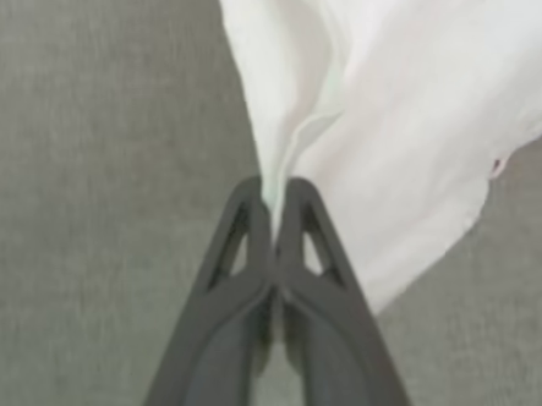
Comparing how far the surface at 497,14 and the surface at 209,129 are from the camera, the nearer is the surface at 497,14.
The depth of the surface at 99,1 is 23 cm.
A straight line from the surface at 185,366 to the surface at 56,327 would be 15 cm long.
